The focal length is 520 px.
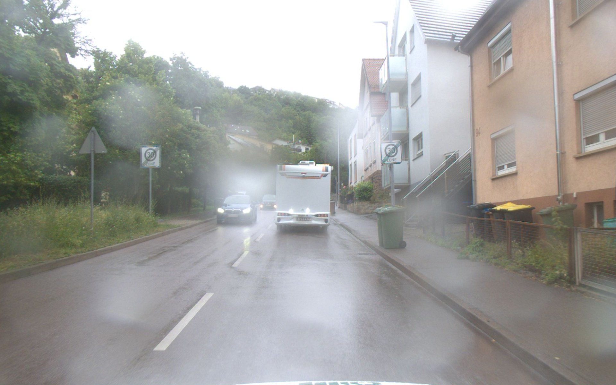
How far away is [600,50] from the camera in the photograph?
424 inches

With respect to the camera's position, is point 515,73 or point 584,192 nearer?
point 584,192

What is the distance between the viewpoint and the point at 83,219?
46.8 feet

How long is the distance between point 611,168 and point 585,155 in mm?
985

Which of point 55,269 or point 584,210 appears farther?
point 584,210

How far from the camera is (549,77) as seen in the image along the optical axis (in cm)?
1283

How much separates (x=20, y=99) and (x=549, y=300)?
9.70 m

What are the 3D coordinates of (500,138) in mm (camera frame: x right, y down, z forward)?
(5866, -1516, 16170)

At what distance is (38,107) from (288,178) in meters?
11.2

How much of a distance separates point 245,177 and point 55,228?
42835 mm

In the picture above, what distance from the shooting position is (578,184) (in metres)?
11.6

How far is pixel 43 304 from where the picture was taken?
280 inches

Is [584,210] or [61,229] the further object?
[61,229]

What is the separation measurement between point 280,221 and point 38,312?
45.7 ft

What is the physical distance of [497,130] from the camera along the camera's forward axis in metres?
16.2

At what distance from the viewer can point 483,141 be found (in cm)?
1737

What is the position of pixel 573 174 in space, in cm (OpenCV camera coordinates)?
(592, -32, 1177)

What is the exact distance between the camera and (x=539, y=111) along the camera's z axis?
43.9 ft

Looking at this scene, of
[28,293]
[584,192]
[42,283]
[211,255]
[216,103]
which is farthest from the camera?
[216,103]

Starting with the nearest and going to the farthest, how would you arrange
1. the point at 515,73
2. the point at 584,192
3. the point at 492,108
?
the point at 584,192 < the point at 515,73 < the point at 492,108

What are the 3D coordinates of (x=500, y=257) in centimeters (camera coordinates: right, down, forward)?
(378, 130, 1046)

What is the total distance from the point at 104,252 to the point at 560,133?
11.3 metres

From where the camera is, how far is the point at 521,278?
8.64 metres
